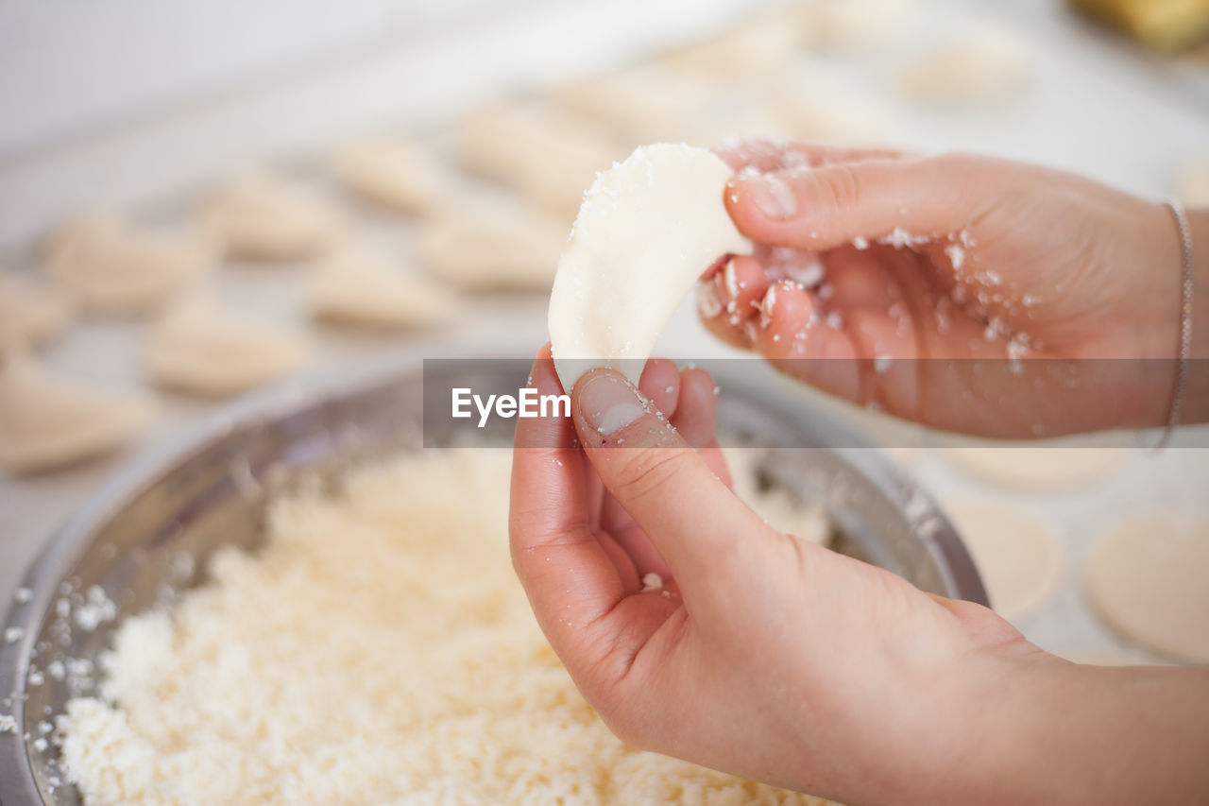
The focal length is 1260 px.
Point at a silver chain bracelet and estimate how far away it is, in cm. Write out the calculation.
Location: (1183, 319)
Edges: (1165, 445), (1182, 203)
Apparent size = √((1182 − 1165)² + (445 − 203)²) = 243 px
Real size ≈ 5.8 cm
Depth = focal length × real size ÷ apparent size = 1260 × 5.8 ÷ 243 = 30.1 cm
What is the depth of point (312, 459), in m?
0.30
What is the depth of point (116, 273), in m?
0.42
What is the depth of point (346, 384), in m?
0.30
